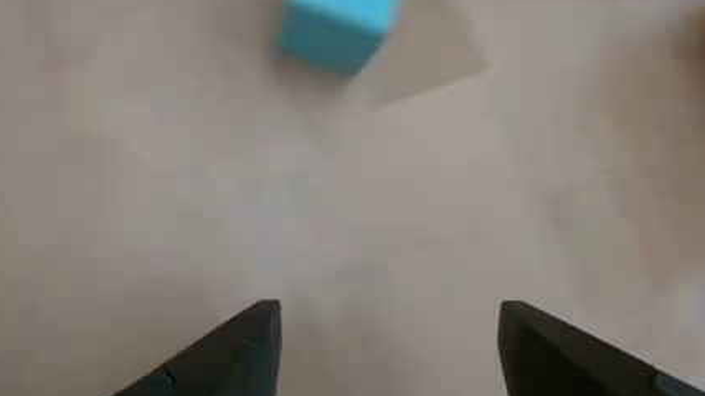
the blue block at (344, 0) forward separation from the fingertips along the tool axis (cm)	6.5
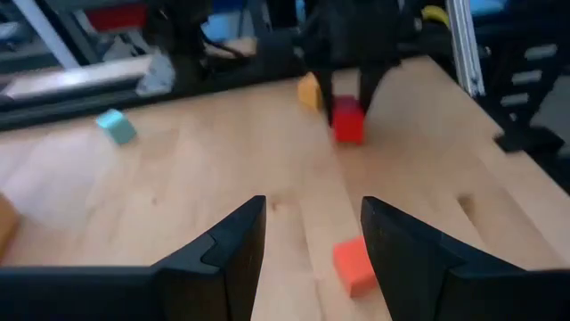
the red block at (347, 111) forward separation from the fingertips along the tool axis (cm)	21.3
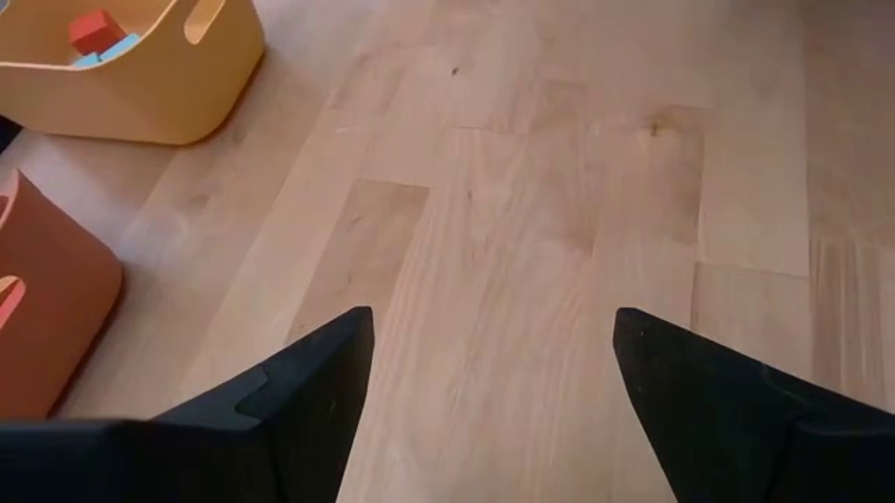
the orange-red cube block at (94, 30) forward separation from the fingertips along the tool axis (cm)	28.0
